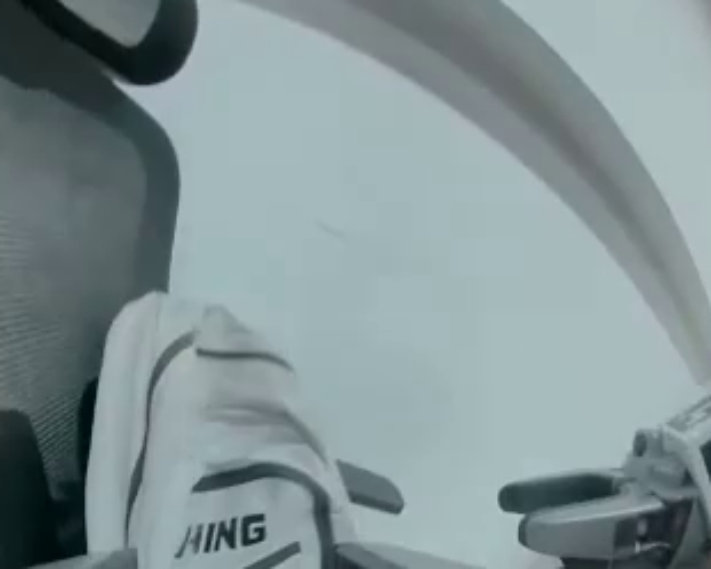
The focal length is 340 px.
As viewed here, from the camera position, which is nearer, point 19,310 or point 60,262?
point 19,310

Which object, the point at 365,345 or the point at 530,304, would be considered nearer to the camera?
the point at 365,345

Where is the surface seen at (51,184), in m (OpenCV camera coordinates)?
(-0.228, -0.098, 0.212)

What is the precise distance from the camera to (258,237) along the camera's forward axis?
604mm

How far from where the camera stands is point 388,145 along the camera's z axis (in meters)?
0.697

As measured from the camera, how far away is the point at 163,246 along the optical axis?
0.400 m

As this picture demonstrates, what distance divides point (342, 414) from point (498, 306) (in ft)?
1.467

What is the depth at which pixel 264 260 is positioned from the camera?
0.612 metres

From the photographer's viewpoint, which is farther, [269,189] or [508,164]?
[508,164]

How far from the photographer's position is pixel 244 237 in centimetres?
59.3

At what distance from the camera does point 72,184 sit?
238 millimetres

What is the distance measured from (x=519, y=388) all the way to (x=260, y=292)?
74.1 cm

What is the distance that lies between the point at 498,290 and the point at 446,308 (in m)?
0.159

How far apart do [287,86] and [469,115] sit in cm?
38.8

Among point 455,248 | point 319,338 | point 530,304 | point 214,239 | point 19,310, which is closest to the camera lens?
point 19,310

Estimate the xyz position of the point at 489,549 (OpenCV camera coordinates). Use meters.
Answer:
(0.521, 0.833, 0.986)

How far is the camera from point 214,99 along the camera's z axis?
1.805 feet

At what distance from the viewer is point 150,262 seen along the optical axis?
0.376 meters

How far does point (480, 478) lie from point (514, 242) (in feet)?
2.101

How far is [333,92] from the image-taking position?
25.23 inches

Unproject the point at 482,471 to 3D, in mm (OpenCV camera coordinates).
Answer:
(397, 505, 934)

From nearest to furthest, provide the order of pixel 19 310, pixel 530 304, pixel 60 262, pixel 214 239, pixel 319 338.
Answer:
pixel 19 310, pixel 60 262, pixel 214 239, pixel 319 338, pixel 530 304

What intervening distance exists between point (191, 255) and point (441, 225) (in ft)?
1.631
